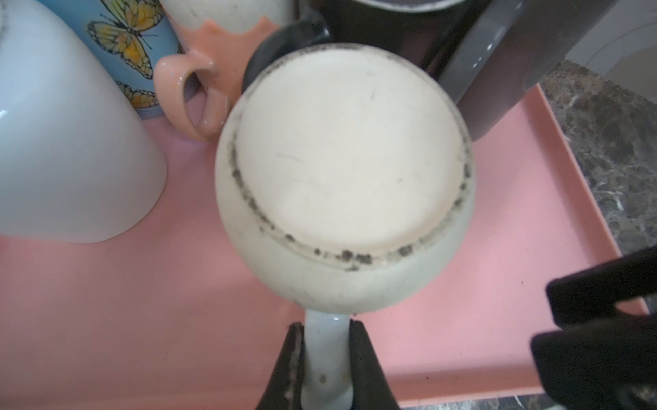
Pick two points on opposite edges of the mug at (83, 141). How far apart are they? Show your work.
True span ≈ 9.8 cm
Edges: (83, 43), (83, 242)
Apparent span = 242 - 43 = 199 px
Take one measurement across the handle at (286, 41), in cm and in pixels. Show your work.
True span ≈ 3.6 cm
Edges: (247, 64), (324, 20)
Apparent span = sqrt((324 - 247)^2 + (64 - 20)^2) = 89 px
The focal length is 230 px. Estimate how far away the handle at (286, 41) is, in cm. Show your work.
Distance = focal length * true span / apparent span = 230 * 3.6 / 89 = 9.3 cm
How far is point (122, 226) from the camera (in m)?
0.139
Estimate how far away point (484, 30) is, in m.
0.099
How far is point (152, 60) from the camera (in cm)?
14.4
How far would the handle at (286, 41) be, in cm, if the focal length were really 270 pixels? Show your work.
Distance = focal length * true span / apparent span = 270 * 3.6 / 89 = 10.9 cm
